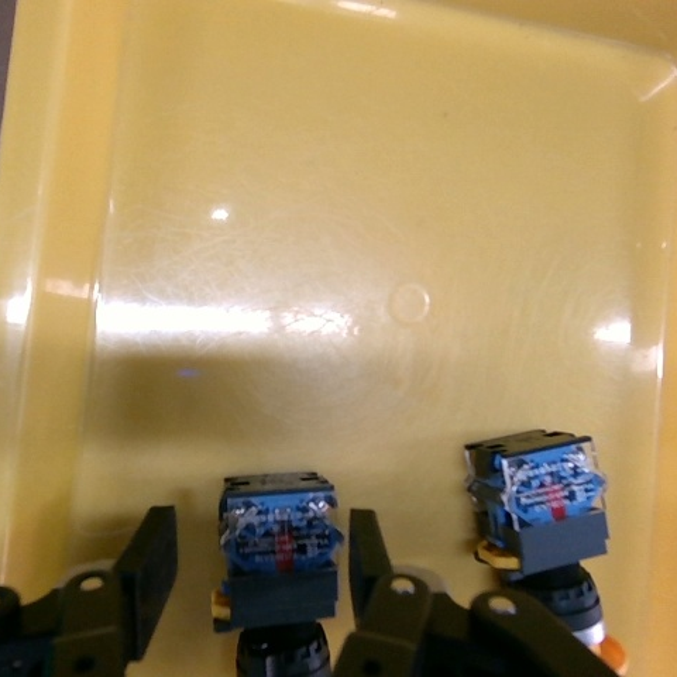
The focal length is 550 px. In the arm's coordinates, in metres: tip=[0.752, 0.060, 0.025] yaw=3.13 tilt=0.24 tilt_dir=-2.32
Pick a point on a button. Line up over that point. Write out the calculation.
Button: at (279, 545)
Going straight down, the gripper lands at: (265, 539)
Gap right in the image: about 0.005 m
Gap up in the image: about -0.002 m
Image right, in the arm's axes = (cos(yaw), sin(yaw)) = (cos(3.13), sin(3.13)) = (-1.000, 0.012)
Image up, in the arm's axes = (-sin(yaw), cos(yaw)) = (-0.012, -1.000)
Move = gap right * image right + gap up * image up = 0.005 * (-1.000, 0.012) + (-0.002) * (-0.012, -1.000) = (-0.005, 0.002) m
New position = tip + move = (0.752, 0.060) + (-0.005, 0.002) = (0.747, 0.062) m
Distance to move = sqrt((-0.005)^2 + 0.002^2) = 0.005 m
Already lined up (within 0.02 m)? 0.005 < 0.02, so yes
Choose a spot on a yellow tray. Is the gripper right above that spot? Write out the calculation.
Yellow tray: at (340, 213)
Going straight down, the gripper lands at: (265, 539)
Gap right in the image: about 0.030 m
Gap up in the image: about 0.106 m
Image right, in the arm's axes = (cos(yaw), sin(yaw)) = (cos(3.13), sin(3.13)) = (-1.000, 0.012)
Image up, in the arm's axes = (-sin(yaw), cos(yaw)) = (-0.012, -1.000)
Move = gap right * image right + gap up * image up = 0.030 * (-1.000, 0.012) + 0.106 * (-0.012, -1.000) = (-0.031, -0.106) m
New position = tip + move = (0.752, 0.060) + (-0.031, -0.106) = (0.721, -0.046) m
Distance to move = sqrt((-0.031)^2 + (-0.106)^2) = 0.110 m
Lined up (within 0.02 m)? 0.110 >= 0.02, so no
